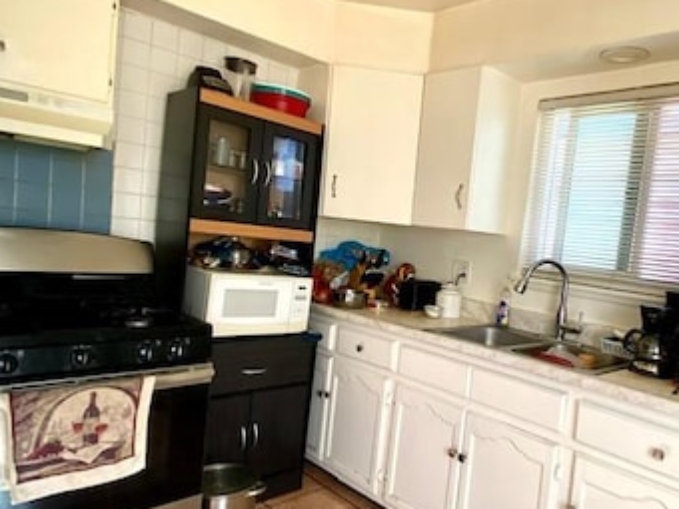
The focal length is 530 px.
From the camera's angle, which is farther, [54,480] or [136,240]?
[136,240]

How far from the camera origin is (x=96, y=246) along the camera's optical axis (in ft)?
7.74

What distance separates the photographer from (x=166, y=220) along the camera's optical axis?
2.53 meters

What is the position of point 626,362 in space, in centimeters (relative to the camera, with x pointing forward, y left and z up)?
(181, -109, -41)

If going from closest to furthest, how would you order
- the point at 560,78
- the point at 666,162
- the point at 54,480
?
the point at 54,480, the point at 666,162, the point at 560,78

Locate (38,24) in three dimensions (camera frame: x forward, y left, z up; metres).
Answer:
(2.05, 0.94, 0.75)

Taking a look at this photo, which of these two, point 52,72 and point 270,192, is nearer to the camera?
point 52,72

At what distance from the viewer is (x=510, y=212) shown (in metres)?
2.57

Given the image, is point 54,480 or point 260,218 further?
point 260,218

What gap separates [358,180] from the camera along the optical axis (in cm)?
274

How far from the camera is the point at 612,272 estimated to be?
2.14 m

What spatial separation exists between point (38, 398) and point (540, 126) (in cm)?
222

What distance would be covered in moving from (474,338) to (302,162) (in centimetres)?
121

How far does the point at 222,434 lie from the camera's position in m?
2.29

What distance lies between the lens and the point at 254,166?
8.33 ft

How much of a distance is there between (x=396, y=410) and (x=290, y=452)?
0.57m

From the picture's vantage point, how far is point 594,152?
226cm

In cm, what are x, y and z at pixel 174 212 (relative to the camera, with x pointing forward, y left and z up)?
(247, 65, 17)

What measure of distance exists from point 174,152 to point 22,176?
528 mm

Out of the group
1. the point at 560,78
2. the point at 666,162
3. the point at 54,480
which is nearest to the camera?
the point at 54,480

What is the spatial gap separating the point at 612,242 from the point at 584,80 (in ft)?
2.51

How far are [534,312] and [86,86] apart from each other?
1.99 m

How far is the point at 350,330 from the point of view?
2496 mm
